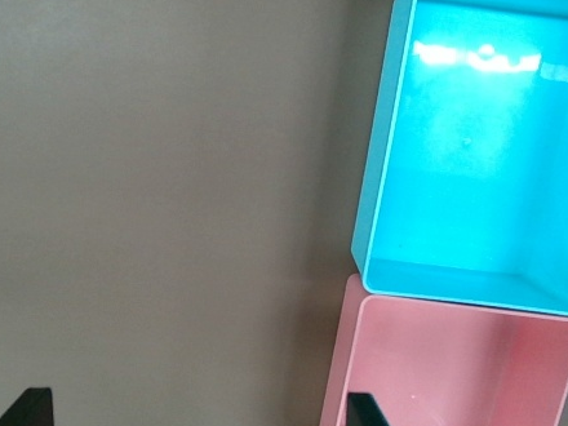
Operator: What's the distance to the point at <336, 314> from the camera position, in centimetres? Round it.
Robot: The point at <336, 314> appears at a camera distance of 63 centimetres.
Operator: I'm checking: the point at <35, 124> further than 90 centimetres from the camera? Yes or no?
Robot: No
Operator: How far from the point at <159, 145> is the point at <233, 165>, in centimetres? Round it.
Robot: A string stretched from the point at <233, 165> to the point at <159, 145> would measure 9 centimetres.
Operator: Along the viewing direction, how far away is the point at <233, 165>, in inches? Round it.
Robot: The camera is separated from the point at <233, 165> by 23 inches.
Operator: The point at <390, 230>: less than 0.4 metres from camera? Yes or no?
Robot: No
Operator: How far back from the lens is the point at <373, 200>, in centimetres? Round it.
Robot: The point at <373, 200> is at a depth of 51 centimetres.
